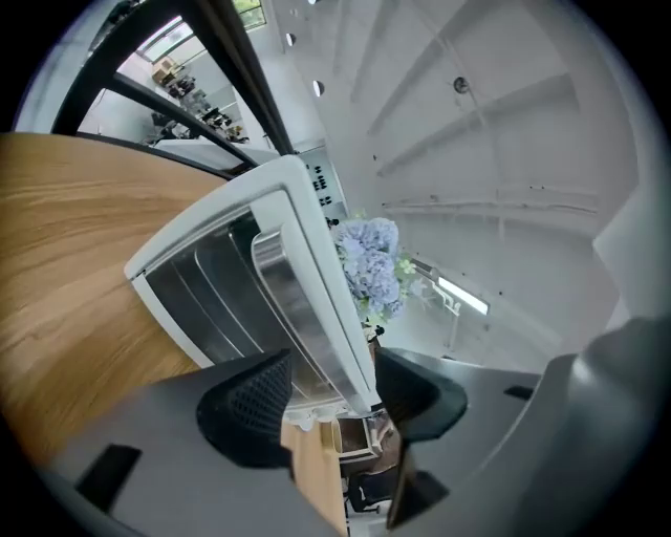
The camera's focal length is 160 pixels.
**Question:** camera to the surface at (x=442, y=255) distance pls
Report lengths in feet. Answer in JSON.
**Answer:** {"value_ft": 11.0}

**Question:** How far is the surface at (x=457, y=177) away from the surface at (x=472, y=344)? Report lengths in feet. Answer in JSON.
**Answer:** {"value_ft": 11.1}

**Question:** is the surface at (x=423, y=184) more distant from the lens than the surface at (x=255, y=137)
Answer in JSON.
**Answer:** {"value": false}

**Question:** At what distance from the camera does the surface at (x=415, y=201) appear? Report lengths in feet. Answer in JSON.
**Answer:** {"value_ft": 12.3}

